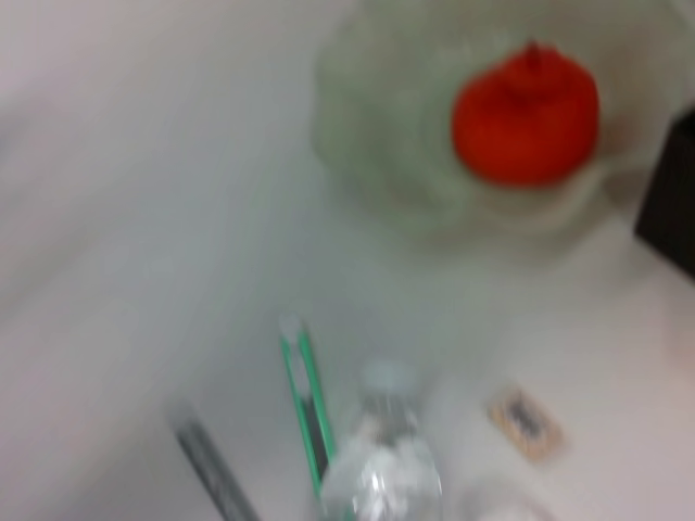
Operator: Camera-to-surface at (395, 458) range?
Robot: 0.316 m
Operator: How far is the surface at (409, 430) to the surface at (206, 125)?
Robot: 0.282 m
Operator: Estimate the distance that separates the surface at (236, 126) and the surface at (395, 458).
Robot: 0.282 m
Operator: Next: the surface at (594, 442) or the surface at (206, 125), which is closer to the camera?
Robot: The surface at (594, 442)
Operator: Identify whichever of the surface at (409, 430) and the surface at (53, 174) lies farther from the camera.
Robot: The surface at (53, 174)
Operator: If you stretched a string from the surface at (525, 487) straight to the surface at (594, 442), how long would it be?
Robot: 0.042 m
